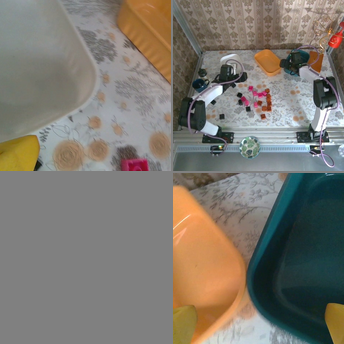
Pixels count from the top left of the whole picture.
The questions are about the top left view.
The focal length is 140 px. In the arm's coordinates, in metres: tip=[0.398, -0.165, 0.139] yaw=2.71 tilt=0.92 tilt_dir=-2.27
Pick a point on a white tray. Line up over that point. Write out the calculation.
White tray: pixel (29, 66)
Going straight down, the gripper lands at: (78, 147)
Gap right in the image ≈ -0.081 m
Gap up in the image ≈ 0.112 m
Image right, in the arm's axes = (cos(yaw), sin(yaw)) = (cos(2.71), sin(2.71)) = (-0.908, 0.418)
Image up, in the arm's axes = (-sin(yaw), cos(yaw)) = (-0.418, -0.908)
Move = gap right * image right + gap up * image up = -0.081 * (-0.908, 0.418) + 0.112 * (-0.418, -0.908) = (0.027, -0.136) m
New position = tip + move = (0.398, -0.165) + (0.027, -0.136) = (0.425, -0.301) m
Distance to move = sqrt(0.027^2 + (-0.136)^2) = 0.139 m
Lined up before the move (within 0.02 m)? 0.139 >= 0.02, so no
